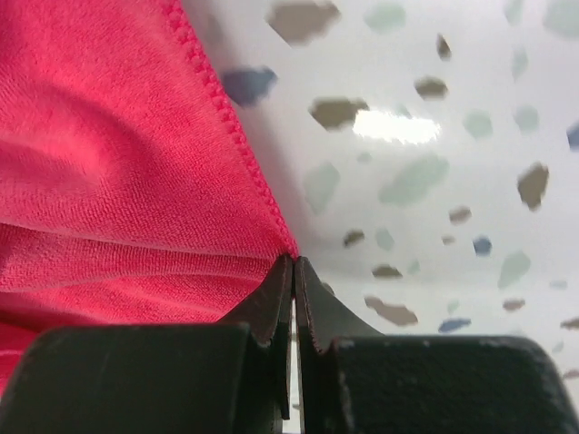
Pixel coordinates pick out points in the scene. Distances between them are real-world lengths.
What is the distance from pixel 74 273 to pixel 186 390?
0.467 ft

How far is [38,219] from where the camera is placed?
0.132 meters

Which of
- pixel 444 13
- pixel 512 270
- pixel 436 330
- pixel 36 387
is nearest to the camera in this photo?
pixel 36 387

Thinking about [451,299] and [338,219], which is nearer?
[338,219]

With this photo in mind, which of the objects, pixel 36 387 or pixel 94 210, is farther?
pixel 94 210

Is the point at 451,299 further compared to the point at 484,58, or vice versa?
the point at 451,299

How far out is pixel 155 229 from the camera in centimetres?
13.6

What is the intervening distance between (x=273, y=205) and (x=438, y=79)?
0.234 feet

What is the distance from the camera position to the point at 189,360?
0.104 feet

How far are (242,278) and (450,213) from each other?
90 millimetres

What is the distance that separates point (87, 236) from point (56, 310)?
0.059 m

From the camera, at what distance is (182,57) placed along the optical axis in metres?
0.113

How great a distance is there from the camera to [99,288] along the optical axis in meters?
0.160

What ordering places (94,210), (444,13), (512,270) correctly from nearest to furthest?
1. (444,13)
2. (94,210)
3. (512,270)

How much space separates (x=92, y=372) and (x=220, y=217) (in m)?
0.108

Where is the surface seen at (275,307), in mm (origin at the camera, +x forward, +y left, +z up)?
(90, 3, -23)

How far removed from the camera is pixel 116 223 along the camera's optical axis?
0.436 ft

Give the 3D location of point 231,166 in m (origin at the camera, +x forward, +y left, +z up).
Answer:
(0.131, 0.021, 0.018)

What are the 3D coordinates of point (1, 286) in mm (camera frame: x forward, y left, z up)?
(149, 120, -29)

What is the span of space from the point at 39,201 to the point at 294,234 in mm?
96

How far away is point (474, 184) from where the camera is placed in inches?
5.35

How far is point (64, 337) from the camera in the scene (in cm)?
3.3

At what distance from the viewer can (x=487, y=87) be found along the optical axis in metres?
0.117
